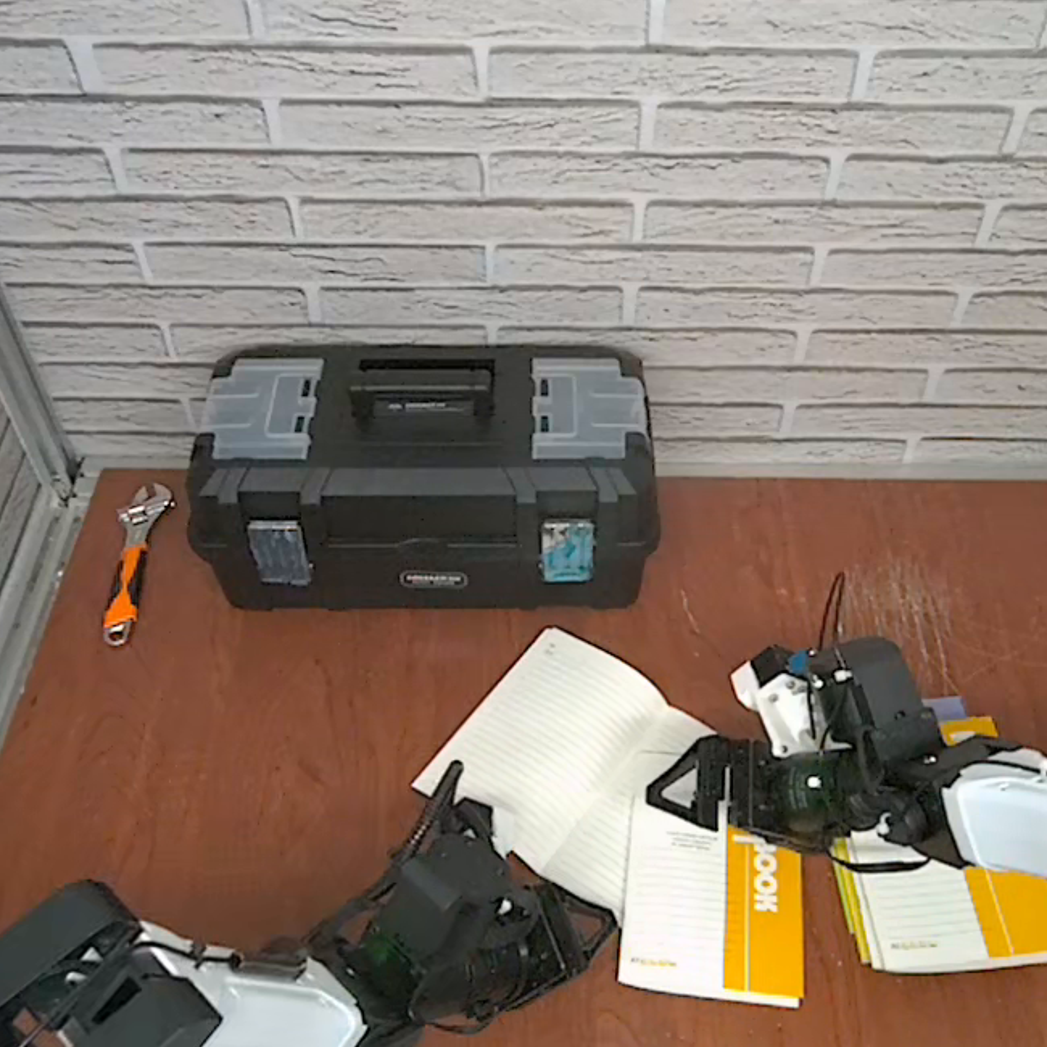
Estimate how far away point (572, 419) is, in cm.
102.4
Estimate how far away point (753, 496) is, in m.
1.215
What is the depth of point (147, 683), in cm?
106.4
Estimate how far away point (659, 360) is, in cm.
115.8
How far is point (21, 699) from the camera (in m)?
1.057
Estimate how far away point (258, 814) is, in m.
0.980
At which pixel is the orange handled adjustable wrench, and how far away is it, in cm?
(124, 595), 110.8 cm
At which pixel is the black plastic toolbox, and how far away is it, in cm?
(322, 475), 98.0 cm
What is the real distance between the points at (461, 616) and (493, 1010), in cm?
41.2
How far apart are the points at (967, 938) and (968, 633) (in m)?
0.321
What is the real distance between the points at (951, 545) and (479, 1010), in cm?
67.9
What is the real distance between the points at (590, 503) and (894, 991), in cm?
45.3
